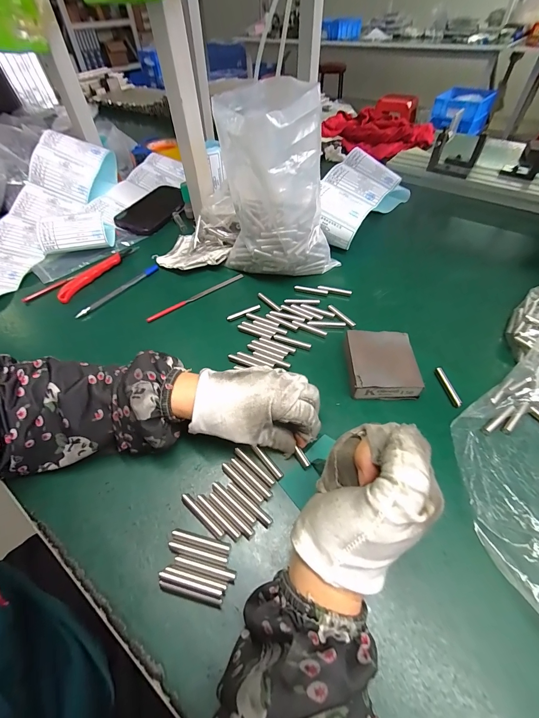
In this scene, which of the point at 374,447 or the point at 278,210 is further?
the point at 278,210

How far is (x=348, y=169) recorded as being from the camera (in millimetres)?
540

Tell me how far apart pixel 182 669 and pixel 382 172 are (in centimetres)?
69.1

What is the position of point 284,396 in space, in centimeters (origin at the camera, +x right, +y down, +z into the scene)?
(1.3, 3.2, 26.6)

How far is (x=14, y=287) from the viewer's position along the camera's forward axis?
479mm

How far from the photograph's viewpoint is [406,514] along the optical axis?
14.1 cm

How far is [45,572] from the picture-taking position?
0.35m

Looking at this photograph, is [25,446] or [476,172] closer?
[25,446]

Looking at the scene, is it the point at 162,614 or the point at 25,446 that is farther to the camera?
the point at 25,446

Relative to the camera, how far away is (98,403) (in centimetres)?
26.2

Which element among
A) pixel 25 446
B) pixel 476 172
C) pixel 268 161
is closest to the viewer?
pixel 25 446

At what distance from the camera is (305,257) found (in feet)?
1.43

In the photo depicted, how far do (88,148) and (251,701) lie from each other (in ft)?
2.59

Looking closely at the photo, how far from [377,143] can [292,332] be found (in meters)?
0.74

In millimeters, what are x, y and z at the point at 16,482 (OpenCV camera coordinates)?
(-231, 113, 283)

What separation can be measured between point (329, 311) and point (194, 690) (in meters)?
0.38

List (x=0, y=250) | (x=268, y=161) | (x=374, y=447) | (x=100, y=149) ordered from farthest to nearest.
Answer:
1. (x=100, y=149)
2. (x=0, y=250)
3. (x=268, y=161)
4. (x=374, y=447)

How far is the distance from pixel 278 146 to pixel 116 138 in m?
0.63

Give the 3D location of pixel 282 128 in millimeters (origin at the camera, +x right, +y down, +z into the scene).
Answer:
(13, -232, 312)

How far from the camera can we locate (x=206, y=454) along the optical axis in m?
0.30

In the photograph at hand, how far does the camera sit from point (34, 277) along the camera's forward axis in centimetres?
49.4

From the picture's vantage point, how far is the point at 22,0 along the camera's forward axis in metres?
0.45

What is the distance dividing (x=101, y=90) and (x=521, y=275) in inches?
73.64
